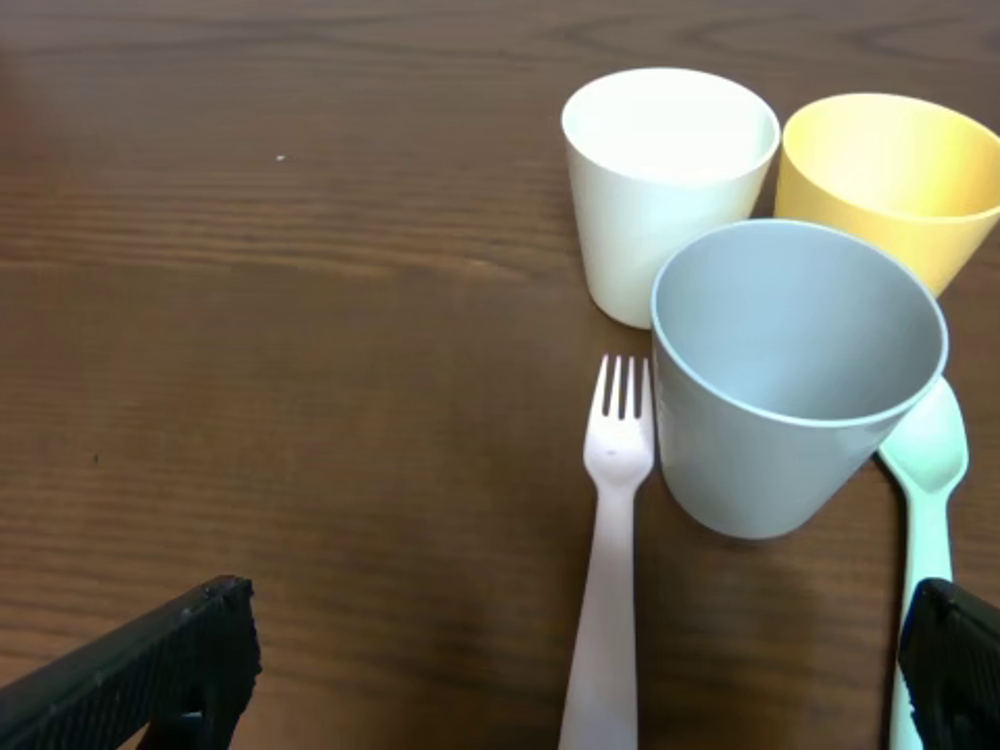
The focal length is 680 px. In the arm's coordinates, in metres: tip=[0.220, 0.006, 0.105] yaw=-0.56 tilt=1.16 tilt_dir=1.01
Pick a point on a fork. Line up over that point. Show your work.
Fork: pixel (598, 665)
Spot straight below the gripper: below the picture
Gap right in the picture ≈ 0.009 m
Gap up in the picture ≈ 0.028 m
Picture right, in the arm's axes = (cos(yaw), sin(yaw)) = (cos(-0.56), sin(-0.56)) = (0.847, -0.531)
Picture up, in the arm's axes = (-sin(yaw), cos(yaw)) = (0.531, 0.847)
Move = gap right · picture right + gap up · picture up = 0.009 · (0.847, -0.531) + 0.028 · (0.531, 0.847) = (0.022, 0.019) m
Goal = tip + move = (0.220, 0.006) + (0.022, 0.019) = (0.242, 0.025) m
Length of the move = √(0.022² + 0.019²) = 0.029 m
Lined up before the move (within 0.02 m)? 0.029 ≥ 0.02, so no
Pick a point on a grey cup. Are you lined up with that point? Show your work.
Grey cup: pixel (798, 323)
Spot straight below the gripper: below the picture
Gap right in the picture ≈ 0.074 m
Gap up in the picture ≈ 0.119 m
Picture right, in the arm's axes = (cos(yaw), sin(yaw)) = (cos(-0.56), sin(-0.56)) = (0.847, -0.531)
Picture up, in the arm's axes = (-sin(yaw), cos(yaw)) = (0.531, 0.847)
Move = gap right · picture right + gap up · picture up = 0.074 · (0.847, -0.531) + 0.119 · (0.531, 0.847) = (0.126, 0.061) m
Goal = tip + move = (0.220, 0.006) + (0.126, 0.061) = (0.346, 0.067) m
Length of the move = √(0.126² + 0.061²) = 0.140 m
Lined up (within 0.02 m)? 0.140 ≥ 0.02, so no
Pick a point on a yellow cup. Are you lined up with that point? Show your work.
Yellow cup: pixel (901, 173)
Spot straight below the gripper: below the picture
Gap right in the picture ≈ 0.127 m
Gap up in the picture ≈ 0.191 m
Picture right, in the arm's axes = (cos(yaw), sin(yaw)) = (cos(-0.56), sin(-0.56)) = (0.847, -0.531)
Picture up, in the arm's axes = (-sin(yaw), cos(yaw)) = (0.531, 0.847)
Move = gap right · picture right + gap up · picture up = 0.127 · (0.847, -0.531) + 0.191 · (0.531, 0.847) = (0.209, 0.094) m
Goal = tip + move = (0.220, 0.006) + (0.209, 0.094) = (0.429, 0.100) m
Length of the move = √(0.209² + 0.094²) = 0.229 m
Lined up (within 0.02 m)? 0.229 ≥ 0.02, so no
